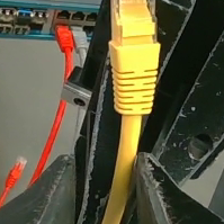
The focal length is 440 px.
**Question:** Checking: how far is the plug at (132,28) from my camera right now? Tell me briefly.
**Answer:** The depth is 126 millimetres.

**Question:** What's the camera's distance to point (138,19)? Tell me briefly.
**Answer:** 126 millimetres.

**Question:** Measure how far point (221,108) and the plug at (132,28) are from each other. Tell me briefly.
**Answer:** Roughly 40 millimetres.

